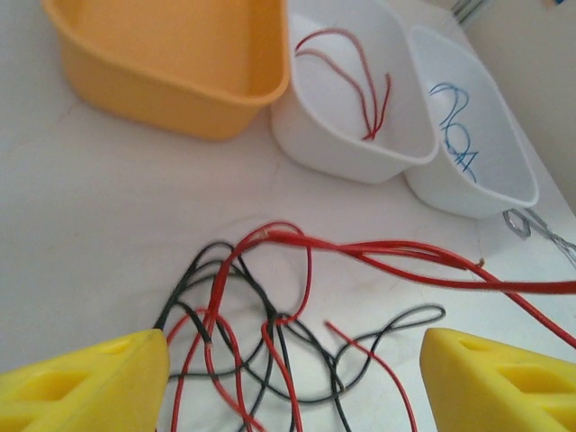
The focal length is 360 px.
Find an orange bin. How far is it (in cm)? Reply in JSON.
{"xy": [189, 67], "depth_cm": 30.9}
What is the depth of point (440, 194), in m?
0.370
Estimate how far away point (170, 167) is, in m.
0.262
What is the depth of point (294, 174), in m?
0.320
